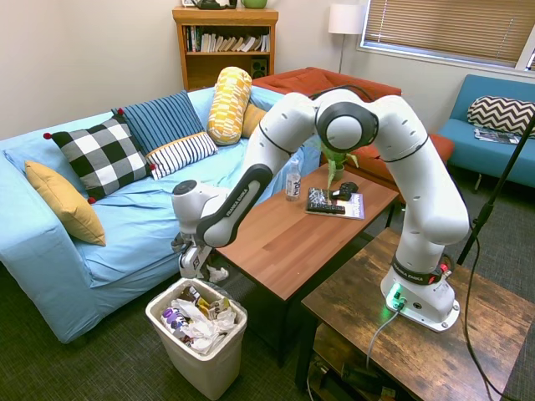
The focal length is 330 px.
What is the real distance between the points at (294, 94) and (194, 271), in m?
0.546
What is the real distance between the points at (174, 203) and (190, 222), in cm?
6.6
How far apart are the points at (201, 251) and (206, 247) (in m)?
0.032
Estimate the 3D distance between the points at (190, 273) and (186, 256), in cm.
4.9
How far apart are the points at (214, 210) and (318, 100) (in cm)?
35.6
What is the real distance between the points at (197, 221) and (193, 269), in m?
0.140
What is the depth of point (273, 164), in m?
0.769
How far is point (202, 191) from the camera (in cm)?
86.7
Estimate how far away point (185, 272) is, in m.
0.919
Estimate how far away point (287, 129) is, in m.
0.737
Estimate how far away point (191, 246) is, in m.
0.938
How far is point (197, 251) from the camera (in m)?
0.940
